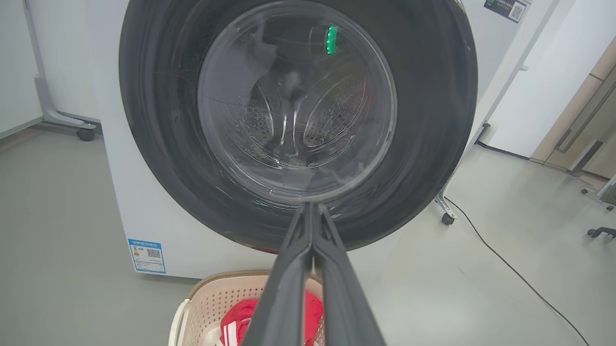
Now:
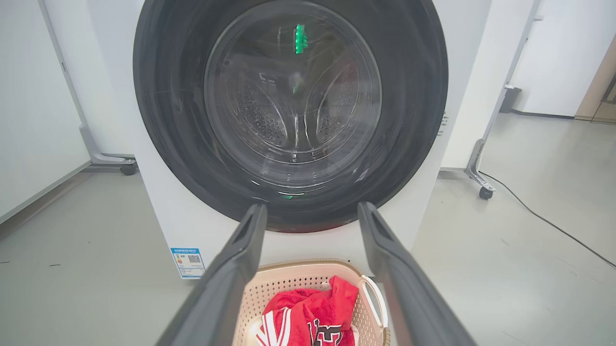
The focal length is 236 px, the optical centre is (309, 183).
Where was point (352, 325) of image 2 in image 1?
[314, 340]
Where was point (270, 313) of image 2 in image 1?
[233, 324]
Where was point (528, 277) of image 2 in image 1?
[475, 304]
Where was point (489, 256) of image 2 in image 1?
[444, 280]
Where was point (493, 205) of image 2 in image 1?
[452, 231]
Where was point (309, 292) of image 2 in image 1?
hidden
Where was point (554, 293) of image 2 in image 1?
[494, 322]
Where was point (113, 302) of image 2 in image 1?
[52, 291]
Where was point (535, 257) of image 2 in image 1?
[483, 286]
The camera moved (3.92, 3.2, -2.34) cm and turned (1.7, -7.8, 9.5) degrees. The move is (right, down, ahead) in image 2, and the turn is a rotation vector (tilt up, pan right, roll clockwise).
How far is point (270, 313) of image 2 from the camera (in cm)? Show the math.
Same point in image 1: (233, 324)
Lens distortion: small
With the camera's turn undone = (233, 324) rotated by (-1.7, 7.8, -9.5) degrees = (290, 338)
Shift in y = 338 − 313 = 25 px
Pixels from centre = 338 − 183 = 155 px
Depth = (focal length × move down − pixels from centre × move ahead) ÷ shift = (236 × 3.2 − 155 × (-2.34)) ÷ 25 = (755.2 − (-362.7)) ÷ 25 = 1117.9 ÷ 25 = 44.7 cm
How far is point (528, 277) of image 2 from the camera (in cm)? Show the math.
Same point in image 1: (475, 304)
Lens distortion: too large to triangulate
Estimated depth ≈ 67.6 cm
